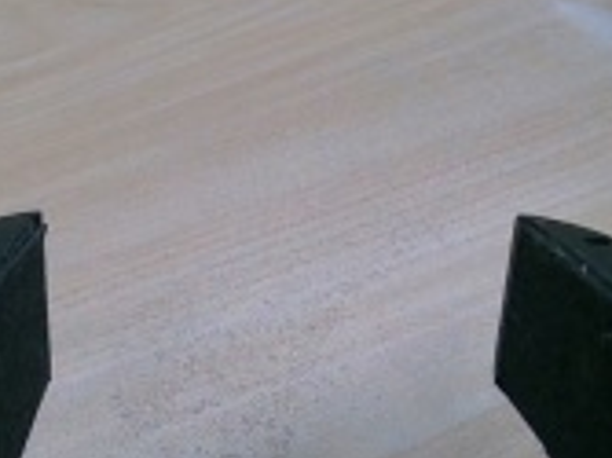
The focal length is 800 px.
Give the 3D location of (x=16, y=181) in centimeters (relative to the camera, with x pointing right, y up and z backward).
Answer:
(-6.2, 1.0, -16.5)

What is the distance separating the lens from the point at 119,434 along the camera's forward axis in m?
0.131

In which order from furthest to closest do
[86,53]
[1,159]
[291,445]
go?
[86,53] > [1,159] > [291,445]

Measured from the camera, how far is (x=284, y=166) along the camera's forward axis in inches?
6.73

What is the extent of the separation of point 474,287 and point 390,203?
0.025 m

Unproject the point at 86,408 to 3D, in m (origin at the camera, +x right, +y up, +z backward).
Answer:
(-0.038, -0.031, -0.133)

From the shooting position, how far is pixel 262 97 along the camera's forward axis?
0.184 metres

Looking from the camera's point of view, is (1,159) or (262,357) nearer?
(262,357)

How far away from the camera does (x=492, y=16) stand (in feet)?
0.676

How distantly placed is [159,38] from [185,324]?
8.4cm

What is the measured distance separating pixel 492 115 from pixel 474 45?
24mm

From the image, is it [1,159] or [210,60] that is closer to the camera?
[1,159]

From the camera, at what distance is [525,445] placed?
0.134m

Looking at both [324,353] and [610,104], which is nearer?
[324,353]

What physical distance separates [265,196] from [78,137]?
45mm

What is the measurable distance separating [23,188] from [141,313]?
0.042 m

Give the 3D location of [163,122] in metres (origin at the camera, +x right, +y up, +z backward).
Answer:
(-0.032, 0.024, -0.178)

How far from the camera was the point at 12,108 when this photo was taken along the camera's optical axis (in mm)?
180

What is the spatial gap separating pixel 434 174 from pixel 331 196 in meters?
0.023

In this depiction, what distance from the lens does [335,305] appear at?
0.150 m

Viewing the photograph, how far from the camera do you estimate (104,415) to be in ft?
0.435

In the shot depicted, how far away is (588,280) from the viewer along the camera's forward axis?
90mm

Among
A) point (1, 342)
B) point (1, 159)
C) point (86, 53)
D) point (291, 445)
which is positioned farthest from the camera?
point (86, 53)
